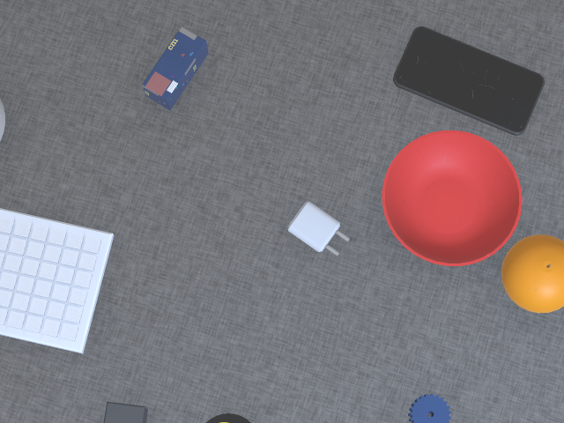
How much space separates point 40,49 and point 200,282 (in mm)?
317

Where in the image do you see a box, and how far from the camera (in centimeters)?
(175, 68), 144.5 centimeters

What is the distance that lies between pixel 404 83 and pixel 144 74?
28.5cm

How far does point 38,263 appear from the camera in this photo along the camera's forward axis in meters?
1.42

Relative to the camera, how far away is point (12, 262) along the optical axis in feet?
4.67

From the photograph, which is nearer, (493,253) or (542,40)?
(493,253)

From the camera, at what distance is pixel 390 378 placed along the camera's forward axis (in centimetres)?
141.0

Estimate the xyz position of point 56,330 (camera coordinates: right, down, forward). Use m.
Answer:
(-0.234, 0.123, 1.406)

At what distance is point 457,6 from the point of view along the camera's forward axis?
1.50 m

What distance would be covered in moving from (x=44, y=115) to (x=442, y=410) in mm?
532

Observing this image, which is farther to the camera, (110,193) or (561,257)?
(110,193)

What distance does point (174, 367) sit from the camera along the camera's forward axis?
55.66 inches

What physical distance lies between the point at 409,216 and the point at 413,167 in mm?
52

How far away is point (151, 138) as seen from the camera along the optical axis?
4.822 feet

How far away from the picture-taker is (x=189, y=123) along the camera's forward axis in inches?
58.01

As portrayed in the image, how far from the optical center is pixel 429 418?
54.31 inches

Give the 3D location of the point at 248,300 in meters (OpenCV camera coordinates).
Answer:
(-0.036, 0.094, 1.429)

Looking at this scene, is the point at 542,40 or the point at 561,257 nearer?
the point at 561,257

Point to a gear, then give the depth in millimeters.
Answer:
(430, 407), 1382 millimeters
